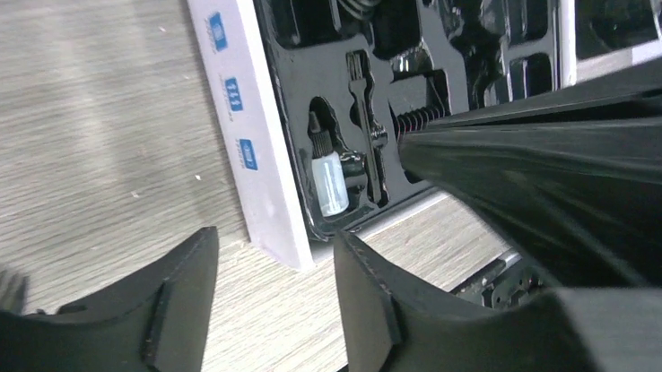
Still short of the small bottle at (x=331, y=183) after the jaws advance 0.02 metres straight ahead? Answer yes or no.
Yes
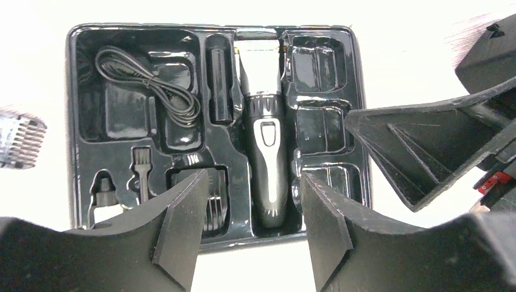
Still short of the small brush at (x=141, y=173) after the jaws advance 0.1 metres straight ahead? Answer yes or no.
No
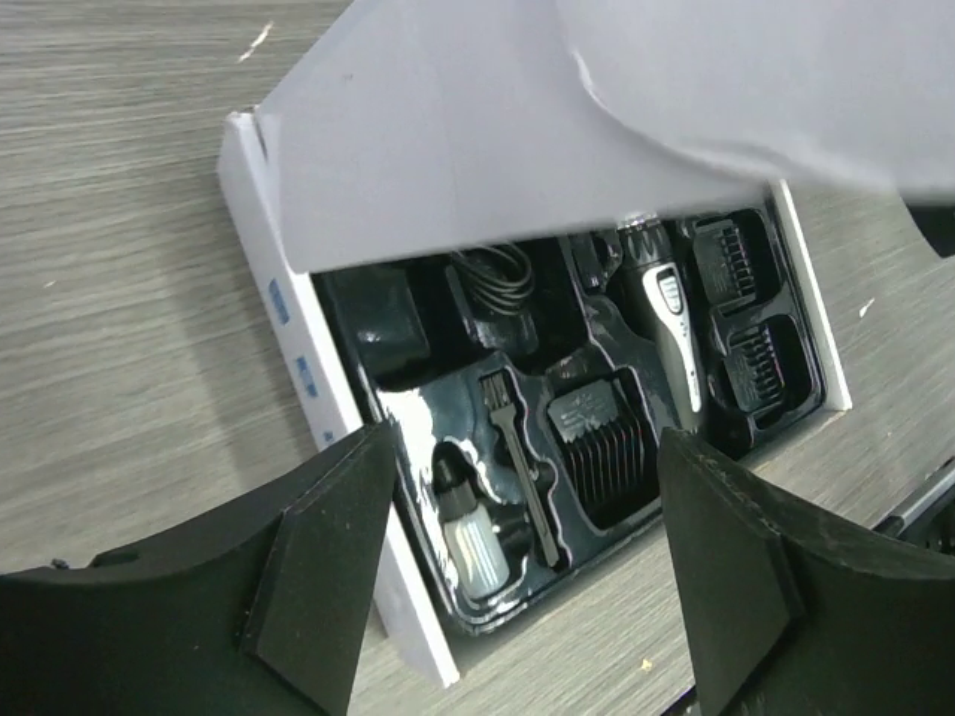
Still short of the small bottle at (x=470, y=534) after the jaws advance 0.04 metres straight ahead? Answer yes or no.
No
